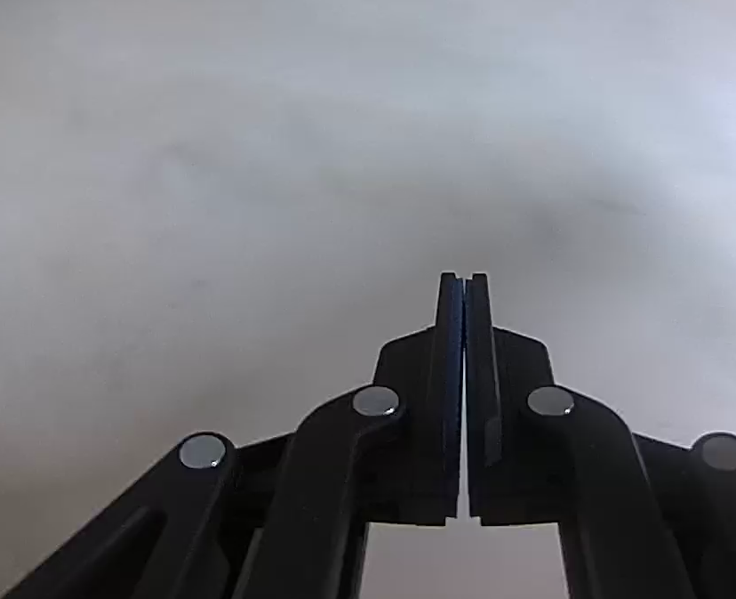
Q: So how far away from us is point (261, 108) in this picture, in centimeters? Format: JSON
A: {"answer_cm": 20.5}
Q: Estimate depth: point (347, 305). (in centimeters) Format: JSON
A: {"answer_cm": 19.1}
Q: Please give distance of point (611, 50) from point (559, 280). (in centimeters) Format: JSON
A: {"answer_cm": 9.5}
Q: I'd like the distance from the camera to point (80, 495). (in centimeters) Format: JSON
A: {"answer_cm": 20.4}
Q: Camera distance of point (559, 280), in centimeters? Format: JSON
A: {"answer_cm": 17.9}
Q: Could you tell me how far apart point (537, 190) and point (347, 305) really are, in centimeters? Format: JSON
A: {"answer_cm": 7.8}
